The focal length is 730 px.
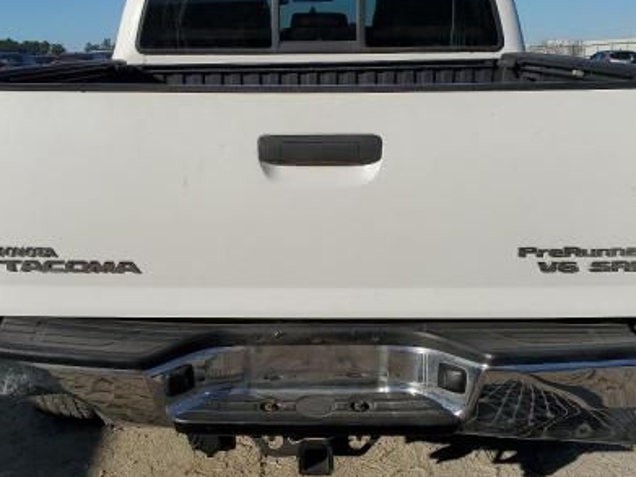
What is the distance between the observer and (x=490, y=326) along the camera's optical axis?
2183mm

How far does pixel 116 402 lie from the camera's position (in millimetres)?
2115

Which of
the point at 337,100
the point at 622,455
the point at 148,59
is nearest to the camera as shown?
the point at 337,100

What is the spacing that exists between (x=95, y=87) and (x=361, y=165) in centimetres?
76

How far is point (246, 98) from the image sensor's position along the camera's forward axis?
79.0 inches

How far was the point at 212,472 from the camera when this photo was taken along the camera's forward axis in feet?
9.61

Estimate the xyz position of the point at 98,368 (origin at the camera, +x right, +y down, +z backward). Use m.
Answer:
(-0.63, 0.37, -2.05)

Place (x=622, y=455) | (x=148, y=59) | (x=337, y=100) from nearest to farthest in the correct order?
1. (x=337, y=100)
2. (x=622, y=455)
3. (x=148, y=59)

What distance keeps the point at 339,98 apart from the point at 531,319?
88cm

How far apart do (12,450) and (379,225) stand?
6.56 ft

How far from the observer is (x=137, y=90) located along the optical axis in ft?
6.60

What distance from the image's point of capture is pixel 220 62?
154 inches

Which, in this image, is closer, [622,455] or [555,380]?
[555,380]

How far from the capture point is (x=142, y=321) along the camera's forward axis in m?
2.20

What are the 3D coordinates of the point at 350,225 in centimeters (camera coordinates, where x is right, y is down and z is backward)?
(9, -4, -208)

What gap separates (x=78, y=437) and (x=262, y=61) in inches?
84.4

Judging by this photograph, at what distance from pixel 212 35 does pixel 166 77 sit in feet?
1.20

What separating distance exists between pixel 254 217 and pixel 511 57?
7.69 ft

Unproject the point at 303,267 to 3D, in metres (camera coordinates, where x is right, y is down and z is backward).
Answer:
(-0.04, 0.09, -2.12)

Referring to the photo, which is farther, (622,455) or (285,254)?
(622,455)

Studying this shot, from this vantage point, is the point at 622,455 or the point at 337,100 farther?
the point at 622,455

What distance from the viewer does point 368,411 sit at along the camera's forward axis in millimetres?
2103

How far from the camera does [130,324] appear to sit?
2187mm
